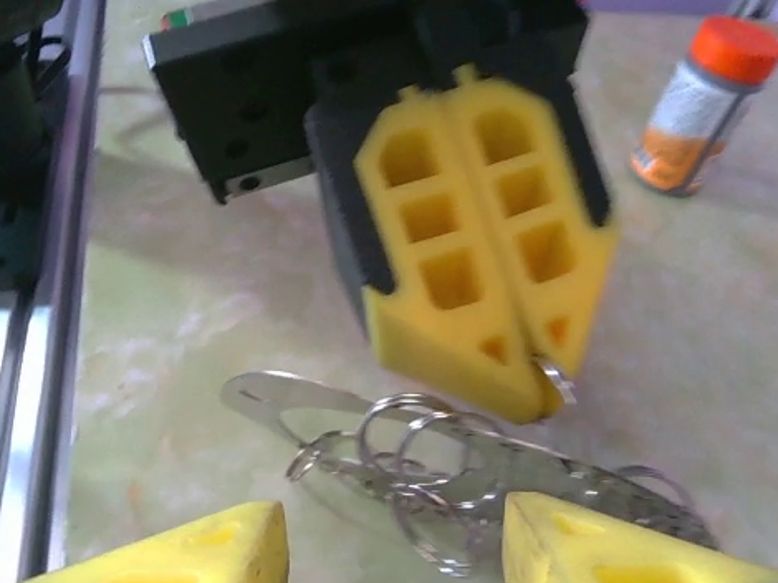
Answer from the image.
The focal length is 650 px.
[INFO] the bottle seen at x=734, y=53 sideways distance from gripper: 20.4 centimeters right
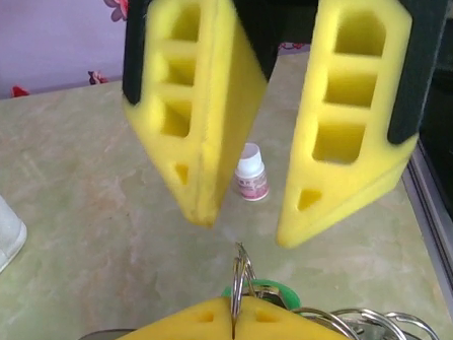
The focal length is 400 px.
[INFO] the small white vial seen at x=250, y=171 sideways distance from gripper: 1.4 centimeters right
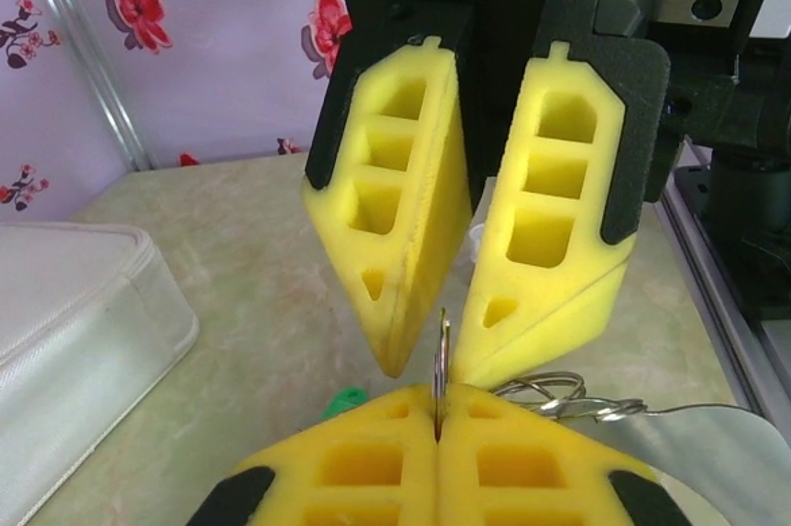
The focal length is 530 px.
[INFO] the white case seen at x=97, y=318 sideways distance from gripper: 22.0 centimeters left
